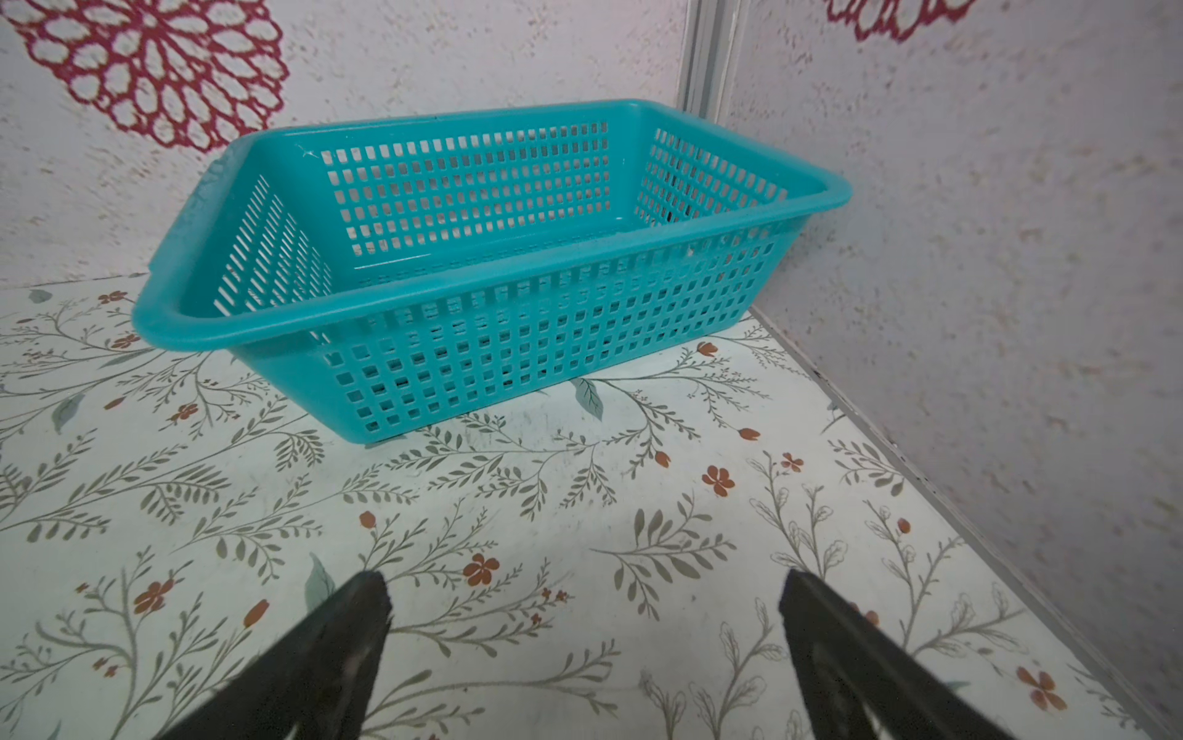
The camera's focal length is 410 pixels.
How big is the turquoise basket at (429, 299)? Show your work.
Actual span ≈ 31.6 cm
Opposite edges: (138, 302), (790, 244)
Span in pixels = √((790 − 138)² + (302 − 244)²) = 655 px
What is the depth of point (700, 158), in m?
0.348
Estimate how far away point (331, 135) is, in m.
0.317
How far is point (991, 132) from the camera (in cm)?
22.5
